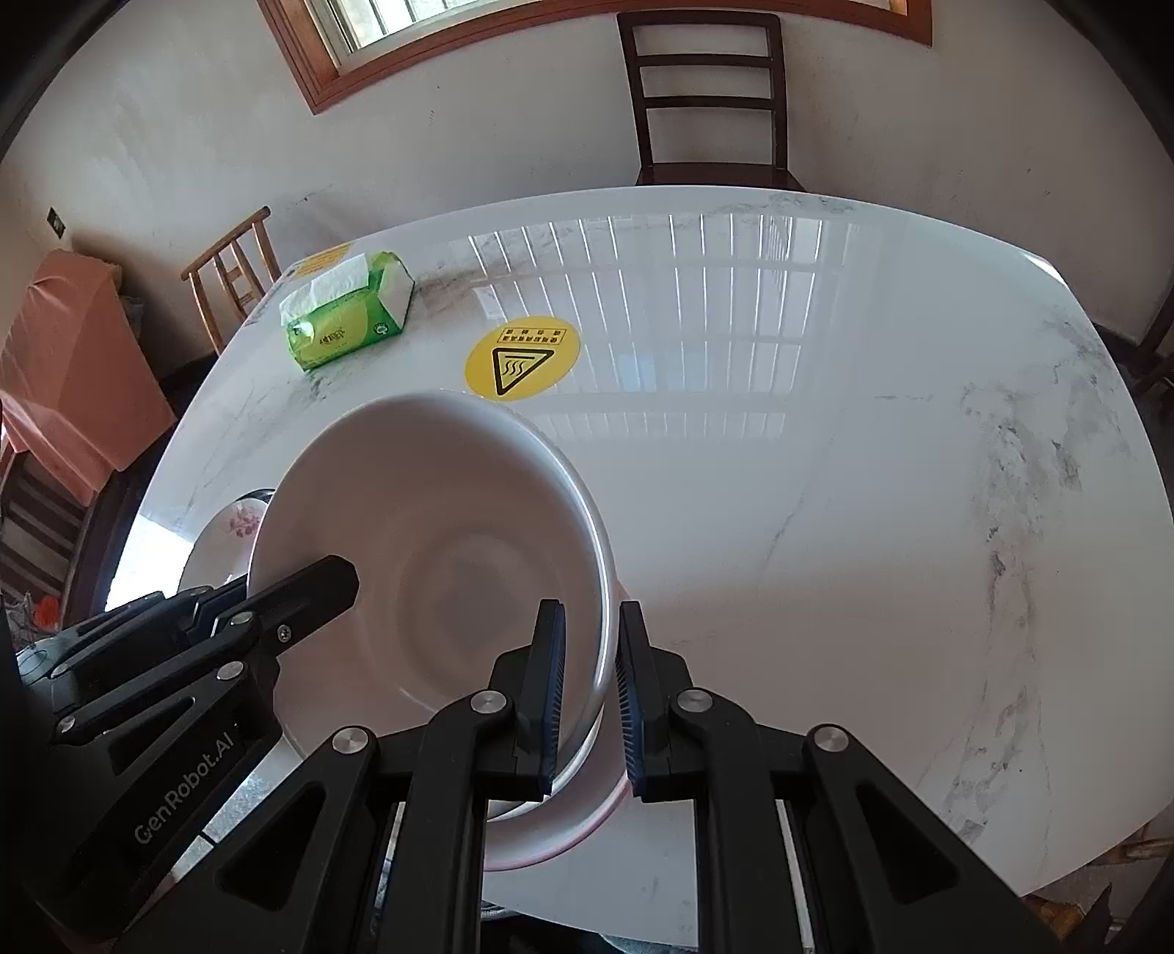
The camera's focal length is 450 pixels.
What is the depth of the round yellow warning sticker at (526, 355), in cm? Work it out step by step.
Actual size ~ 9.9 cm
Endpoints: (468, 384), (576, 331)
Size in the image = sqrt((576 - 468)**2 + (384 - 331)**2) = 120 px
Depth = focal length * actual size / size in the image = 450 * 9.9 / 120 = 37.1 cm
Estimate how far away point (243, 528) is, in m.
0.299
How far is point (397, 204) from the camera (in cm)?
101.9
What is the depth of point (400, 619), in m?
0.153
